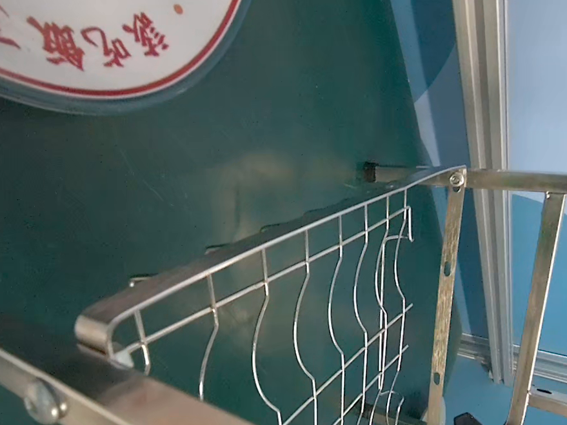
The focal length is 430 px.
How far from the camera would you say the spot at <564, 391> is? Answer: 70.6 centimeters.
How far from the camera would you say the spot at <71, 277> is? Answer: 17.5 centimeters.
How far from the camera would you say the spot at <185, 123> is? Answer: 21.6 centimeters.
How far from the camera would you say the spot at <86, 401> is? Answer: 9.6 centimeters.
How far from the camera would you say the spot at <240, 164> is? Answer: 24.9 centimeters.
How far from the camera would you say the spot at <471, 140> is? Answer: 38.0 centimeters.
